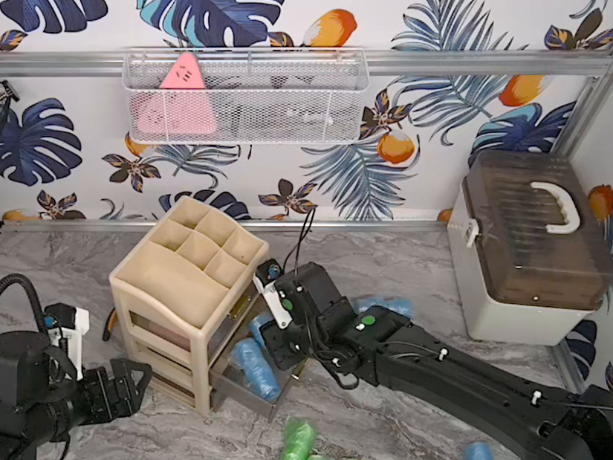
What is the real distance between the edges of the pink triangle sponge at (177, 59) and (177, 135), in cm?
12.0
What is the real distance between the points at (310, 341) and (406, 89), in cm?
59.3
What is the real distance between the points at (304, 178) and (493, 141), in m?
0.383
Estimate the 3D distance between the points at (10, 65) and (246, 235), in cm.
50.9
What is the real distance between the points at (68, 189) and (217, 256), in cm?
53.3
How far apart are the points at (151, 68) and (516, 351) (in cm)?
83.9
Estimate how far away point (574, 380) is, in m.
1.059
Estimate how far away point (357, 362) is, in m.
0.614
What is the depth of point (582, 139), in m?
1.050
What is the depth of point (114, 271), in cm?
78.4
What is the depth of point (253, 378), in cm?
87.1
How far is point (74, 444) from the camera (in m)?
0.922
